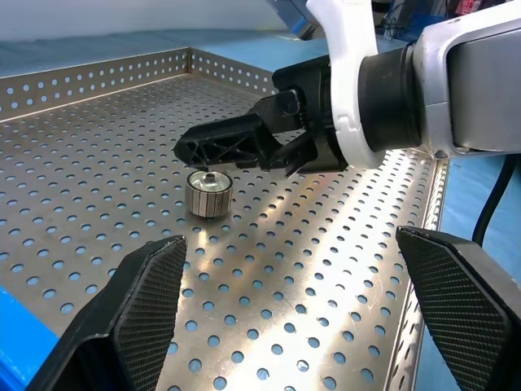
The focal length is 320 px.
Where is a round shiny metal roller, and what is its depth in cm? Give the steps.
Location: (208, 189)
Endpoints: (186, 194), (231, 194)
Size in pixels = 231 - 186 = 45 px
Physical size ≈ 3.4 cm
Distance = focal length * physical size / size in pixels = 320 * 3.4 / 45 = 24.2 cm
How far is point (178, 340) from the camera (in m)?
0.166
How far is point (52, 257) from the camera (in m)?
0.197
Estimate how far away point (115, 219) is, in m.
0.232
